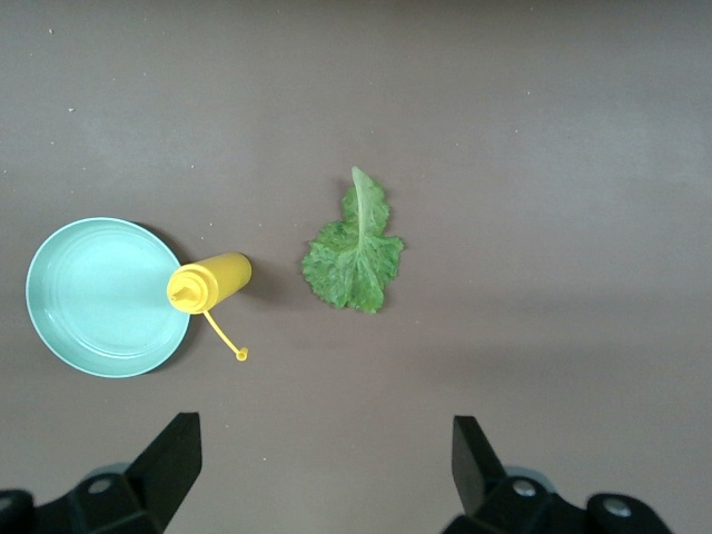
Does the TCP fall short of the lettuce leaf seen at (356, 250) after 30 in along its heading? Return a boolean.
False

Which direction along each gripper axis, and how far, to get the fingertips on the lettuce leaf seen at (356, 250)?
Shift 1.1 cm to the right, 4.0 cm up and 35.9 cm forward.

